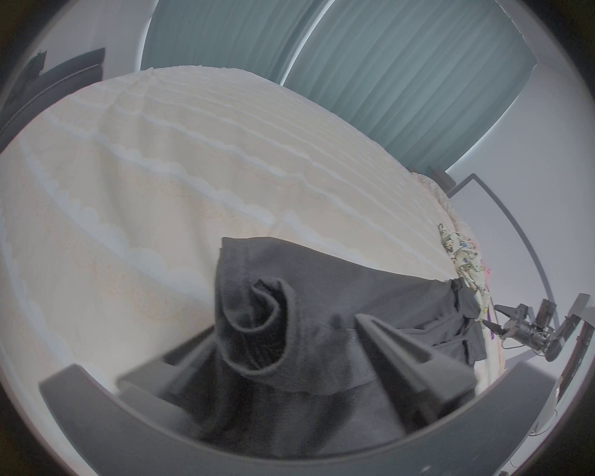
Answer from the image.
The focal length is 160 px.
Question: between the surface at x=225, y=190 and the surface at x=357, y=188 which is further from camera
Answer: The surface at x=357, y=188.

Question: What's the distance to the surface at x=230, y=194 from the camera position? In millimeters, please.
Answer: ~132 millimeters.

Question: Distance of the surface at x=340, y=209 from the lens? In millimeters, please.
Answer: ~203 millimeters.

